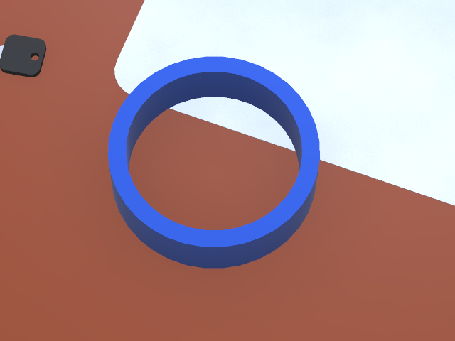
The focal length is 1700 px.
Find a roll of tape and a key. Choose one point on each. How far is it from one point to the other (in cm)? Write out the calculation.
Roll of tape: pixel (214, 84), depth: about 76.1 cm
Key: pixel (22, 55), depth: about 77.7 cm
Offset across the image: about 8.9 cm
Depth offset = 77.7 - 76.1 = 1.6 cm
Straight-line distance = sqrt(offset across the image^2 + depth offset^2) = sqrt(8.9^2 + 1.6^2) = 9.0 cm
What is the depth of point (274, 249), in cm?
73.7
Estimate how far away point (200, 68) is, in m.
0.750
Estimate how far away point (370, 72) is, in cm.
77.7
